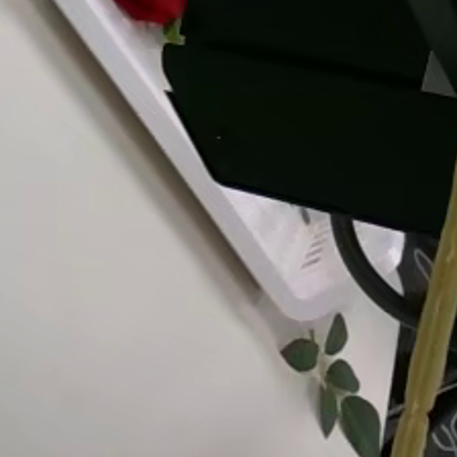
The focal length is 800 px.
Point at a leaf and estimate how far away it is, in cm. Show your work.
Pixel: (360, 423)
Endpoints: (360, 396), (360, 455)
Span in the image = 455 - 396 = 59 px
True span ≈ 5.6 cm
Depth = focal length · true span / span in the image = 800 · 5.6 / 59 = 75.9 cm
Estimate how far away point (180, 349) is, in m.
0.539
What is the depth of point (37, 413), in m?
0.401
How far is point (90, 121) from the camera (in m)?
0.574
